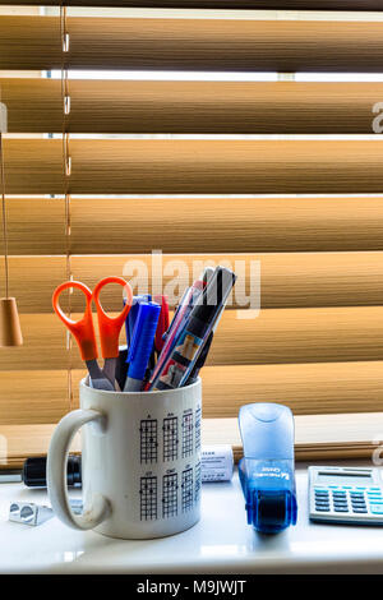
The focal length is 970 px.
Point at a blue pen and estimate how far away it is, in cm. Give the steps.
Pixel: (142, 345)
Edge pixels: (132, 391), (151, 303)
Span in pixels = √((151 − 132)² + (391 − 303)²) = 90 px
Physical span ≈ 6.2 cm
Depth = focal length × physical span / span in pixels = 970 × 6.2 / 90 = 66.8 cm
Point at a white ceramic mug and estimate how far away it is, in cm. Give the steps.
Pixel: (132, 461)
Edge pixels: (75, 527), (199, 379)
Span in pixels = √((199 − 75)² + (527 − 379)²) = 193 px
Physical span ≈ 13.2 cm
Depth = focal length × physical span / span in pixels = 970 × 13.2 / 193 = 66.3 cm
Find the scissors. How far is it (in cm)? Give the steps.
Pixel: (88, 330)
Edge pixels: (87, 286), (106, 390)
Span in pixels = √((106 − 87)² + (390 − 286)²) = 106 px
Physical span ≈ 7.4 cm
Depth = focal length × physical span / span in pixels = 970 × 7.4 / 106 = 67.7 cm
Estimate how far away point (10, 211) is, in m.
0.763
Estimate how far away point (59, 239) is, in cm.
76.5
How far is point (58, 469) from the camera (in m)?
0.640
